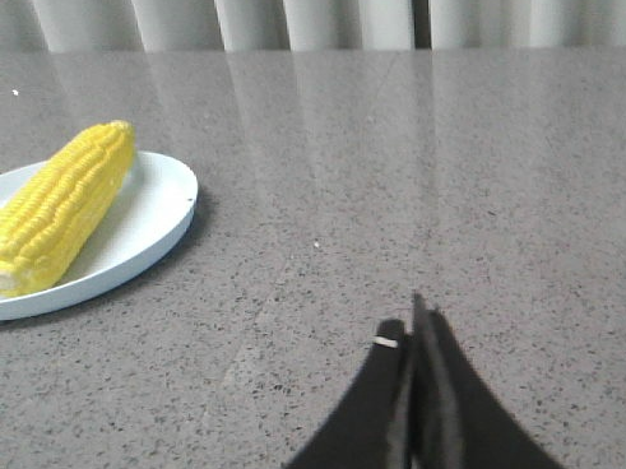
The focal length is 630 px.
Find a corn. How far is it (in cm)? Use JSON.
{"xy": [58, 208], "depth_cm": 38.2}
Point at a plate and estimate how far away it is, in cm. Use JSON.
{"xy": [148, 217], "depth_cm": 44.2}
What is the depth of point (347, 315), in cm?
34.0
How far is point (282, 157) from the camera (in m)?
0.518
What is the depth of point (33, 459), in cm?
27.1
